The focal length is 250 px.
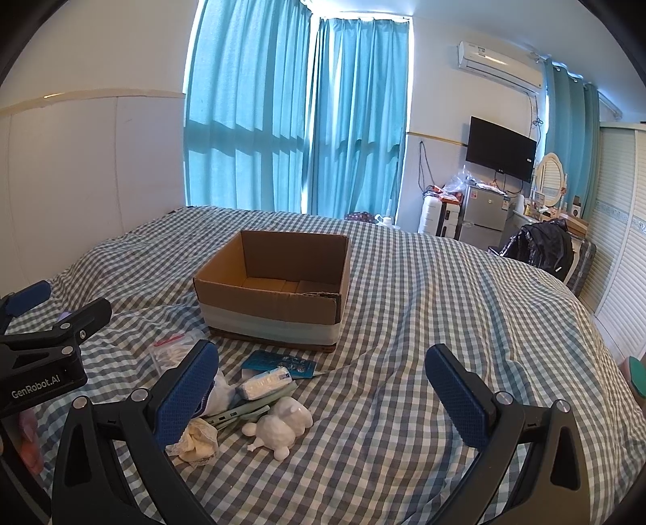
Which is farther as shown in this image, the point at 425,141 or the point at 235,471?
the point at 425,141

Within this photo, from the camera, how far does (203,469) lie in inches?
6.76

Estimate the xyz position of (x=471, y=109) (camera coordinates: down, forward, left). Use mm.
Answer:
(-1478, 1603, -1352)

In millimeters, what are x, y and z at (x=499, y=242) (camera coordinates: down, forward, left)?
(-248, 1710, -1494)

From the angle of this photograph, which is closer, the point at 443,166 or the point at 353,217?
the point at 443,166

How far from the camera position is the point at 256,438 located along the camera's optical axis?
213mm

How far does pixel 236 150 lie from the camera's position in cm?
124.3

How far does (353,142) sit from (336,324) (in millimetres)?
2308

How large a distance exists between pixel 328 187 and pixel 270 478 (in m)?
2.49

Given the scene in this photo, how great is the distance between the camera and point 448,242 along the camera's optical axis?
665 millimetres

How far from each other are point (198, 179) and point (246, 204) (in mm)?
428

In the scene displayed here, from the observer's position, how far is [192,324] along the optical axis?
1.236 feet

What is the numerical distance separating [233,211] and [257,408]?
79.0 cm

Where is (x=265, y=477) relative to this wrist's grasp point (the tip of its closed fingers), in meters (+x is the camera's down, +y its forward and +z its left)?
(0.163, 0.047, 0.056)

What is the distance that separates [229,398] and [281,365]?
94 mm

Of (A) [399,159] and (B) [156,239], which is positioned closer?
(B) [156,239]

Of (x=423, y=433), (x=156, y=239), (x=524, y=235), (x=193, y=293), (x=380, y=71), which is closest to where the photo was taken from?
(x=423, y=433)

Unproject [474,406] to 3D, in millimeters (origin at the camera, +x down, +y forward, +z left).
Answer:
(44, 61, -49)

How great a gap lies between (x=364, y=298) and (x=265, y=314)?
220 mm

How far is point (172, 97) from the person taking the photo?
650 mm

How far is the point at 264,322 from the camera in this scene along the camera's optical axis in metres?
0.34

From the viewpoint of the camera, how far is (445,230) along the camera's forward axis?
5.871 feet

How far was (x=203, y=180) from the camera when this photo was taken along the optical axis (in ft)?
3.60

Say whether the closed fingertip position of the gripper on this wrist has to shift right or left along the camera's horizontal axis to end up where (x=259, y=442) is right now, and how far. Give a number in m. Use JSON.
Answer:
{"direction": "left", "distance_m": 0.067}

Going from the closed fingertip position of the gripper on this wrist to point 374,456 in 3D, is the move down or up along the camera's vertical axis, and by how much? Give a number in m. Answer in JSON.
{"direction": "down", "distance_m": 0.154}

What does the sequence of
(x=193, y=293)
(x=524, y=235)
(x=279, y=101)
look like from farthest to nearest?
1. (x=279, y=101)
2. (x=524, y=235)
3. (x=193, y=293)

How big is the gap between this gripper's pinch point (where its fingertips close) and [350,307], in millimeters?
341
